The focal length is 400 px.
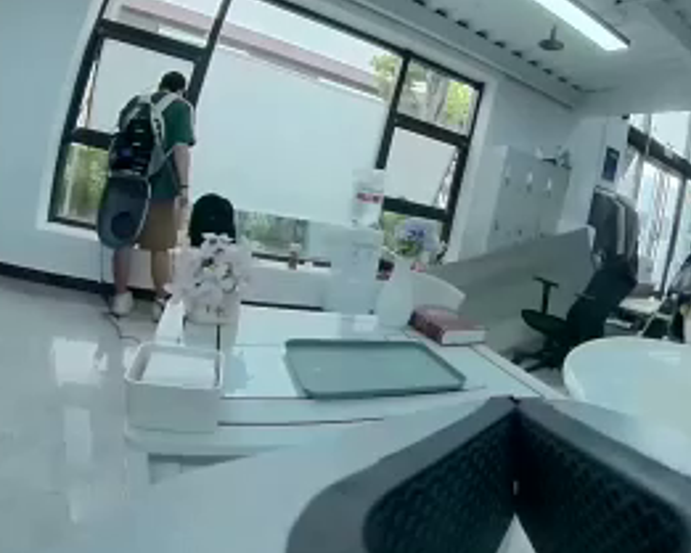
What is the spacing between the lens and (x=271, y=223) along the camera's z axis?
366.9 cm

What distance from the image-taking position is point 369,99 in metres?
3.598

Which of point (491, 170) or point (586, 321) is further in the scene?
point (491, 170)

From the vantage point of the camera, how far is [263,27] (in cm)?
321.6

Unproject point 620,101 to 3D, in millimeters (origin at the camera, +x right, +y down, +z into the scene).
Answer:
(2767, -1817, 3195)

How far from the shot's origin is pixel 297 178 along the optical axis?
3633mm

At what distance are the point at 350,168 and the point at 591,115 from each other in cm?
273.3

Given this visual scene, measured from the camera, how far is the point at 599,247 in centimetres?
384.9

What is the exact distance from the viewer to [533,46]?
3.118 metres

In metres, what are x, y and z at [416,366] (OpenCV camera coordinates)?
(0.152, 0.205, 0.909)

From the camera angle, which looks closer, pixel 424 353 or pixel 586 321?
pixel 424 353

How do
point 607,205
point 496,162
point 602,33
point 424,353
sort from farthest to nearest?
point 607,205 > point 496,162 > point 602,33 > point 424,353

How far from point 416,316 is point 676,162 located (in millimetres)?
5068

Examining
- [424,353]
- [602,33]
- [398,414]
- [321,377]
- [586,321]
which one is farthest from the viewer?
[586,321]

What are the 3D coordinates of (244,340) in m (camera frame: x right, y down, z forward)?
(-0.216, 0.136, 0.919)

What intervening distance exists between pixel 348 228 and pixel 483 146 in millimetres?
1656

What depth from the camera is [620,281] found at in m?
2.654

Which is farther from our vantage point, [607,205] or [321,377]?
[607,205]

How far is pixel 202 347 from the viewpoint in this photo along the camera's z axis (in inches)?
33.04

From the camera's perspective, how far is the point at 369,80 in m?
3.547

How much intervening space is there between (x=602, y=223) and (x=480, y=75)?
7.234 ft

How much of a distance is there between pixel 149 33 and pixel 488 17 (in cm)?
285.2

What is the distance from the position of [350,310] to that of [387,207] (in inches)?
47.78
